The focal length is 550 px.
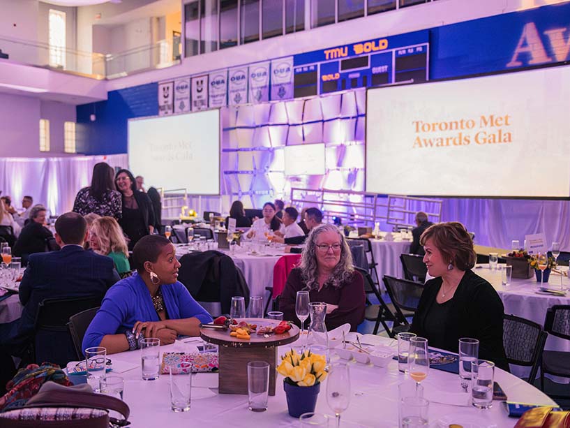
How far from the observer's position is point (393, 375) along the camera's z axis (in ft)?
6.96

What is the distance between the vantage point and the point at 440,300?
9.51 feet

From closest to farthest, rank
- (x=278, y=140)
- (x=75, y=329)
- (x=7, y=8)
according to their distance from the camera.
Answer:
(x=75, y=329)
(x=278, y=140)
(x=7, y=8)

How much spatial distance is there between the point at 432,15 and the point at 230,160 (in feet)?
22.4

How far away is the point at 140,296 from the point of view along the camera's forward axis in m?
2.63

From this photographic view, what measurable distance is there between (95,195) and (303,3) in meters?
9.44

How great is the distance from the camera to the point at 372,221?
11.9m

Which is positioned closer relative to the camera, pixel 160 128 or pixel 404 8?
pixel 404 8

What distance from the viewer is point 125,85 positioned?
18.2 meters

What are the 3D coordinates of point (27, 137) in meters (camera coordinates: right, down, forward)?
(-8.94, -2.64, 19.04)

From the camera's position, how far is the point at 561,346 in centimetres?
400

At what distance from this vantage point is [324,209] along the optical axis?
512 inches

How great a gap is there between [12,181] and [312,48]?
38.2ft

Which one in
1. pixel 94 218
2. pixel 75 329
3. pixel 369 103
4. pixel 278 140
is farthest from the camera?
pixel 278 140

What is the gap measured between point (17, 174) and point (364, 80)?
12812mm

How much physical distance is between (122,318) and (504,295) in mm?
2808

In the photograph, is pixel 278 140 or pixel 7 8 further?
pixel 7 8

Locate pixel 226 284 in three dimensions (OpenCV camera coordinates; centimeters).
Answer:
(-50, 60, 464)

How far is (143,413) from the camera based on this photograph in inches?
66.6

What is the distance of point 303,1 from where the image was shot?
1345 centimetres

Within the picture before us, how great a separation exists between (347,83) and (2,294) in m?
9.91

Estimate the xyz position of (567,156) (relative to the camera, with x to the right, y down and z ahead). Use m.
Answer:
(4.70, -0.95, 9.11)

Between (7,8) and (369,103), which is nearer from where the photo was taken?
(369,103)
